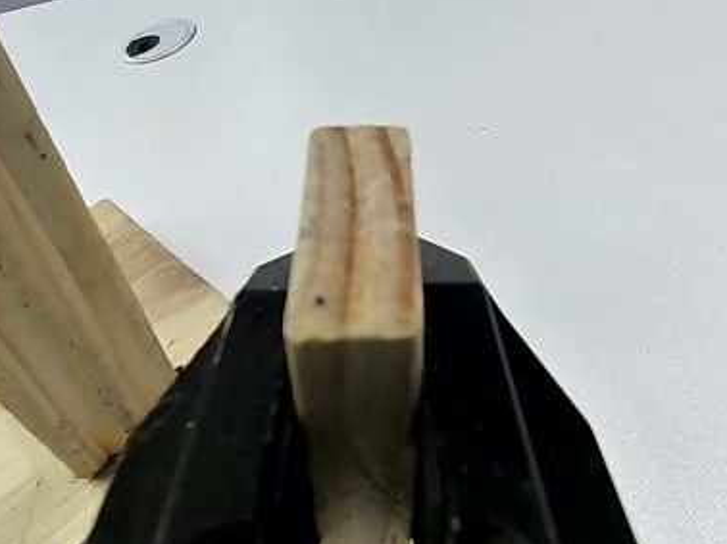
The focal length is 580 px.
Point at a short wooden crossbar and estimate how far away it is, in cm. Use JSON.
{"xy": [352, 222], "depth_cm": 6.7}
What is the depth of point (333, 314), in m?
0.058
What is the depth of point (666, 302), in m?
0.188
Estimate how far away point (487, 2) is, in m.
0.316
